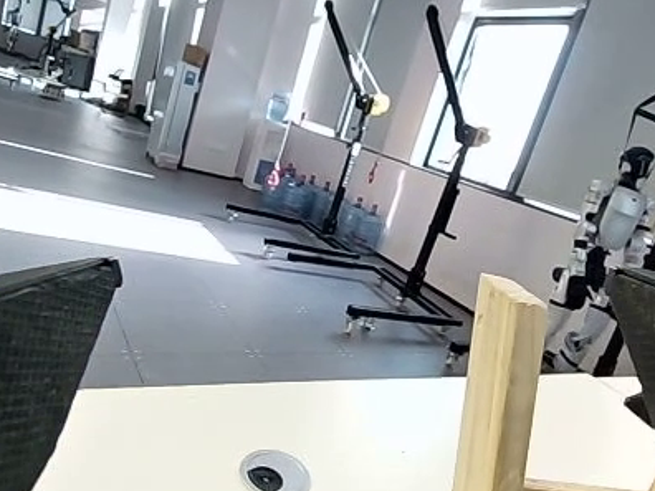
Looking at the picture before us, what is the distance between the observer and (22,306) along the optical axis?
0.076 m

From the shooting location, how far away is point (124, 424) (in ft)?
1.402

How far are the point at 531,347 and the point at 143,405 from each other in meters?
0.365

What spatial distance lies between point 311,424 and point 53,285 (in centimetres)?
44.5

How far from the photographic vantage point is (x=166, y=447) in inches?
16.34

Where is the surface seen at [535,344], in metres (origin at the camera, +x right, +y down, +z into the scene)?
(0.083, 0.040, 0.194)

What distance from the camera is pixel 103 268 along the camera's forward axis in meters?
0.101

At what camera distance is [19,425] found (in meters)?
0.078

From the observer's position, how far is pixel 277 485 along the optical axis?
0.405 m

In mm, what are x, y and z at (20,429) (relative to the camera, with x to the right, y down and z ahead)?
(-44, 27, 79)

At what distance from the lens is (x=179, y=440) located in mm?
425

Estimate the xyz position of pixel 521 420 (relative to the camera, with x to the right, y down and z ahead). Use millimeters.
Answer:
(78, 71, 198)

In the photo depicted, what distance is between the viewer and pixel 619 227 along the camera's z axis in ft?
6.734

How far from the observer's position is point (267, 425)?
1.557 ft
